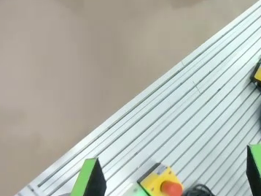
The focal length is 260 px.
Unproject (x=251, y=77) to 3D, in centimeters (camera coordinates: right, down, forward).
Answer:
(39.0, -6.3, 79.6)

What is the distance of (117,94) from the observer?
46.8cm

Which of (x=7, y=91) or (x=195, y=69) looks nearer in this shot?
(x=7, y=91)

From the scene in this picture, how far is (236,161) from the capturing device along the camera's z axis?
2.498ft

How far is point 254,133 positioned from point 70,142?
620mm

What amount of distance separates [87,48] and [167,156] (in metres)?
0.36

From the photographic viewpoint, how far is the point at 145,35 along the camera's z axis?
49.5cm

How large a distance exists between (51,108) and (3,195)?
0.548 ft

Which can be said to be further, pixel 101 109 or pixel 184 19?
pixel 184 19

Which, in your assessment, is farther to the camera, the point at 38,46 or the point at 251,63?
the point at 251,63

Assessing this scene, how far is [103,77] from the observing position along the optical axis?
18.08 inches

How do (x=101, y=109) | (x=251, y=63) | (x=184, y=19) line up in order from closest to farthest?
1. (x=101, y=109)
2. (x=184, y=19)
3. (x=251, y=63)

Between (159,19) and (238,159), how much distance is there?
1.689 feet

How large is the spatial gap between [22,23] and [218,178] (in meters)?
0.65

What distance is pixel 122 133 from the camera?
617 millimetres

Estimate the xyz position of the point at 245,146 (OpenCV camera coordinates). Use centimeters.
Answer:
(36.0, 15.9, 77.7)

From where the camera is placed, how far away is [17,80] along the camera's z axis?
1.313 feet

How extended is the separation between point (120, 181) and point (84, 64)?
0.996ft

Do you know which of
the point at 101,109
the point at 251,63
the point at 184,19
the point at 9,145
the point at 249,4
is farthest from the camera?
the point at 251,63

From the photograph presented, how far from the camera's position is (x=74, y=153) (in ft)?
1.87

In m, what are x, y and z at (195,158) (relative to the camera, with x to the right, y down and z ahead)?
(0.175, 0.166, 0.697)

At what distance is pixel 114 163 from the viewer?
0.60 meters

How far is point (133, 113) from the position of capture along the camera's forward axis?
0.63 m
